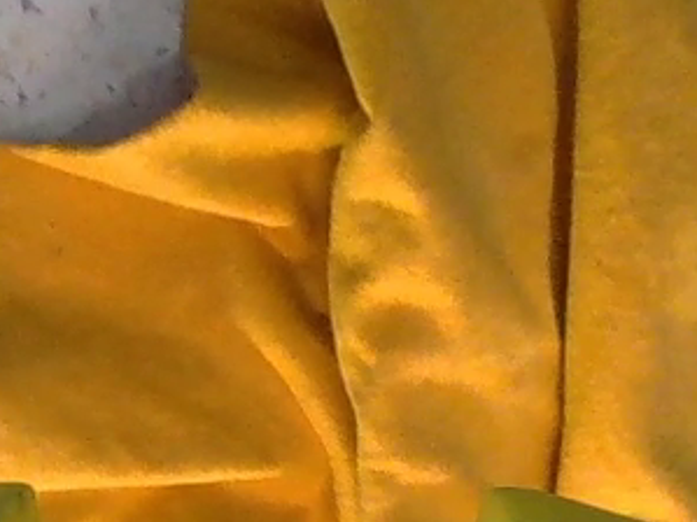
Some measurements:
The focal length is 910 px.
- Farther one, the point at (x=17, y=439) or the point at (x=618, y=271)?
= point at (x=618, y=271)
- Farther one, the point at (x=642, y=390) or the point at (x=439, y=189)?
= point at (x=642, y=390)
- Farther one, the point at (x=399, y=248) or the point at (x=688, y=299)?
= point at (x=688, y=299)
- Estimate how far from the lens the point at (x=311, y=471) is. Report lengths in cm. Digits only.
= 19.4
- need distance the point at (x=642, y=390) to the point at (x=399, y=248)
Report lengths in cm. Digits only.
= 6.6
